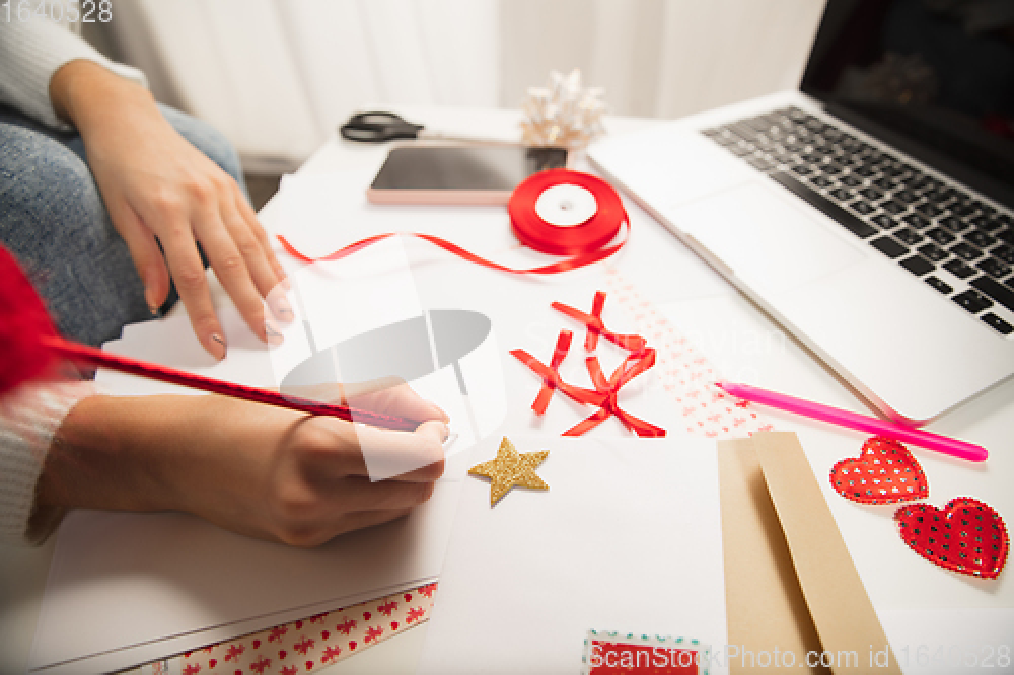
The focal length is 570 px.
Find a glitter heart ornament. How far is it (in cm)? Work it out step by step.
Pixel: (958, 536)
Opposite edges: (895, 517), (1006, 552)
Size in the image = sqrt((1006 - 895)**2 + (552 - 517)**2) = 116 px
Physical size ~ 4.9 cm
Distance from the camera = focal length * physical size / size in the image = 570 * 4.9 / 116 = 24.1 cm
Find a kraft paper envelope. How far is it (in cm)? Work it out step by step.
Pixel: (789, 568)
Opposite edges: (745, 438), (826, 671)
Size in the image = sqrt((826 - 745)**2 + (671 - 438)**2) = 247 px
Physical size ~ 10.0 cm
Distance from the camera = focal length * physical size / size in the image = 570 * 10.0 / 247 = 23.1 cm
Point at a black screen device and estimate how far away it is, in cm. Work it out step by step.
Pixel: (459, 173)
Opposite edges: (370, 187), (566, 161)
Size in the image = sqrt((566 - 370)**2 + (187 - 161)**2) = 198 px
Physical size ~ 14.5 cm
Distance from the camera = focal length * physical size / size in the image = 570 * 14.5 / 198 = 41.7 cm
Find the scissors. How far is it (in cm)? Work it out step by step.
Pixel: (394, 128)
Opposite edges: (343, 124), (505, 142)
Size in the image = sqrt((505 - 343)**2 + (142 - 124)**2) = 163 px
Physical size ~ 13.9 cm
Distance from the camera = focal length * physical size / size in the image = 570 * 13.9 / 163 = 48.6 cm
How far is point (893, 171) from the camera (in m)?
0.38
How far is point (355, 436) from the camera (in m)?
0.23
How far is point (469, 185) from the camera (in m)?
0.41
